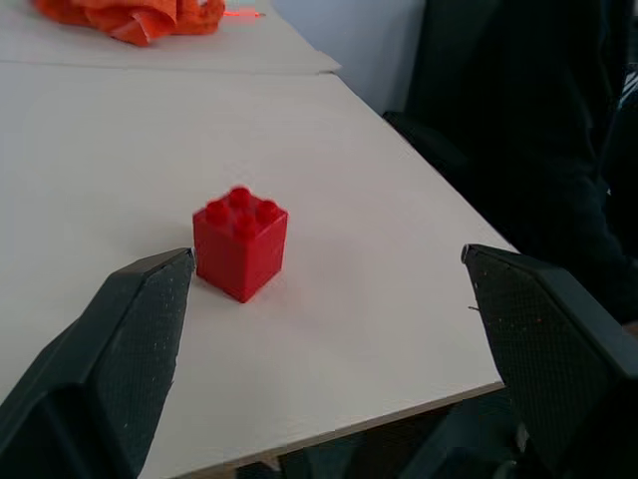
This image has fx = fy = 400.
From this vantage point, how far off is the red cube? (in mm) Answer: 166mm
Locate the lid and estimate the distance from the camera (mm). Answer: no lid in this image
